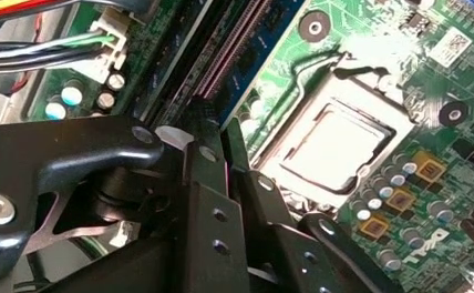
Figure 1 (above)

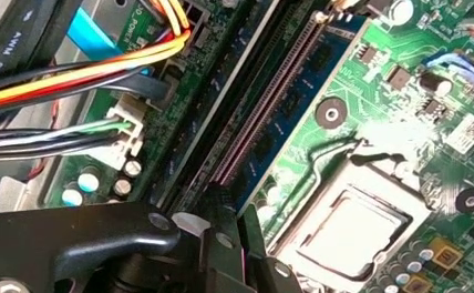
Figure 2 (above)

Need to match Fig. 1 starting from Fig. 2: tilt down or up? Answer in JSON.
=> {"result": "down"}
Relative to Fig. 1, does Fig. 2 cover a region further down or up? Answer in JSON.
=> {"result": "up"}
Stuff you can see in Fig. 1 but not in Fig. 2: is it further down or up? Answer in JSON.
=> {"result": "down"}
